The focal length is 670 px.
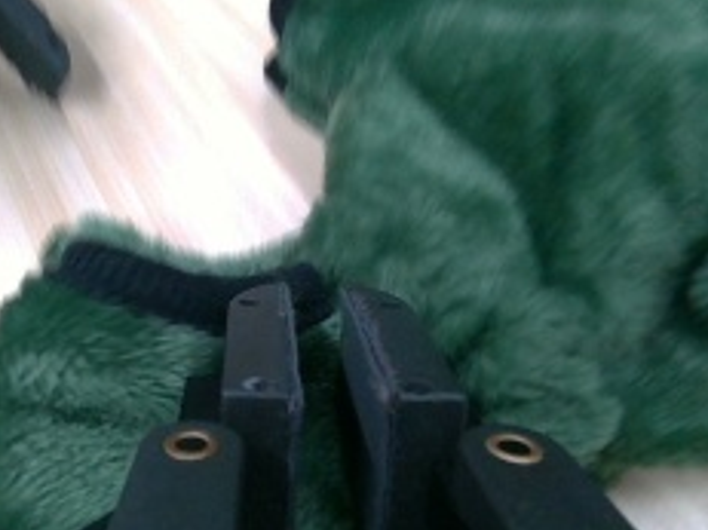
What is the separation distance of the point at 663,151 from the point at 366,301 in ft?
0.199

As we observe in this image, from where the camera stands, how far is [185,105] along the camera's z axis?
20.0cm

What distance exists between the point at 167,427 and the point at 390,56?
0.092 metres

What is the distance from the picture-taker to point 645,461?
0.434ft

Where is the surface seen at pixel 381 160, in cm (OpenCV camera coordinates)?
(0.4, -1.7, 11.2)

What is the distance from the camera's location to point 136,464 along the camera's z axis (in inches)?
2.47

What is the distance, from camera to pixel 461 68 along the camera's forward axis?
12.3 centimetres

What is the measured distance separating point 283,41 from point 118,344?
9.3 centimetres

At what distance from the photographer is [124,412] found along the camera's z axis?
107 mm

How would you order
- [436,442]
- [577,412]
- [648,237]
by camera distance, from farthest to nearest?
[648,237] → [577,412] → [436,442]

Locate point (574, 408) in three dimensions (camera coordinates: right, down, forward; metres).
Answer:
(0.029, 0.020, 0.095)

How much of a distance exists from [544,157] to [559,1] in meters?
0.038

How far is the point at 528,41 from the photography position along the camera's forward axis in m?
0.135

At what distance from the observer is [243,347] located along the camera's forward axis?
8.2cm

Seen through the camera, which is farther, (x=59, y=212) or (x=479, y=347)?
(x=59, y=212)

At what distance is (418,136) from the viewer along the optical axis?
0.115 metres

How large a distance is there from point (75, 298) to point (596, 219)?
9.4 cm

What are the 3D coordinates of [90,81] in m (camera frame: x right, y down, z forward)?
(-0.085, -0.060, 0.207)

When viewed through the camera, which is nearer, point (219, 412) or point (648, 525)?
point (219, 412)

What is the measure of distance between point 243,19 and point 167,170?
2.71 inches

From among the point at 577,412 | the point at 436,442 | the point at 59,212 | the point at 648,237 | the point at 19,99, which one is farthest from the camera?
the point at 19,99

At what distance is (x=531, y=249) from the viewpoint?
0.420 feet

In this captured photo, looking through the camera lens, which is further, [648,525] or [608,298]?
[648,525]
